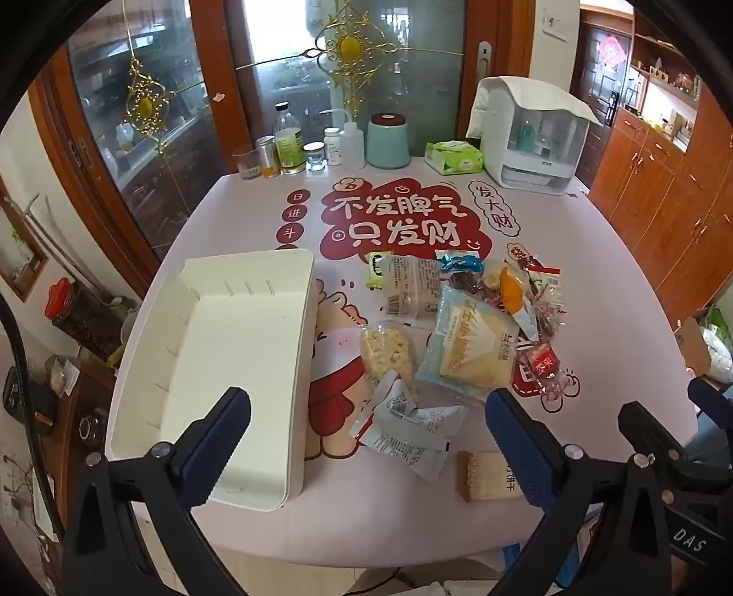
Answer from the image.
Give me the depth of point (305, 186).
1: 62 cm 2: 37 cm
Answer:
1
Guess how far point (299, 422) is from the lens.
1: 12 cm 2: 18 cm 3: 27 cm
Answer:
3
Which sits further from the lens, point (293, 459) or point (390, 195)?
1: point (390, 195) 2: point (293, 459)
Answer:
1
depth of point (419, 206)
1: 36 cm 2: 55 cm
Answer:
2
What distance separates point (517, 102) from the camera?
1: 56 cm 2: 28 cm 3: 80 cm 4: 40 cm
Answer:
4
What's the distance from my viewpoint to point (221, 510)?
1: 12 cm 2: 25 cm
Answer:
2
